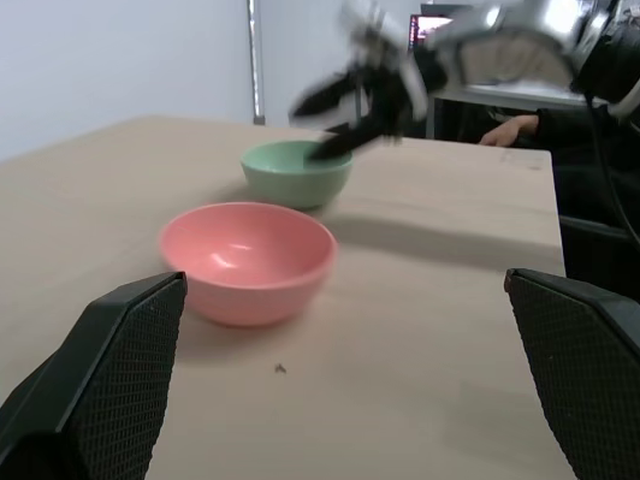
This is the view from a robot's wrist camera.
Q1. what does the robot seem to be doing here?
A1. it looks like two robot arms are working with a couple of bowls on a table, maybe to move or stack them.

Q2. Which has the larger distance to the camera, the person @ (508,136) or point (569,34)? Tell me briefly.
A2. The more distant is the person @ (508,136).

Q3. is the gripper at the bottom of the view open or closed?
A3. it's open, with its two fingers wide apart.

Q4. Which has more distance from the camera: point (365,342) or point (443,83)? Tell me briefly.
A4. Point (443,83) is the farther one.

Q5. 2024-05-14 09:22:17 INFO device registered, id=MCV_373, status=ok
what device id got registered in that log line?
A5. the device id is MCV_373.

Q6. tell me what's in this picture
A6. a pink bowl and a green bowl sit on a light tabletop, with dark gripper fingers in the foreground, another robot arm reaching over the green bowl, and someone's hand on the table behind.

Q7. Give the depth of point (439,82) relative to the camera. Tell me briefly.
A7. The depth is 39.8 centimetres.

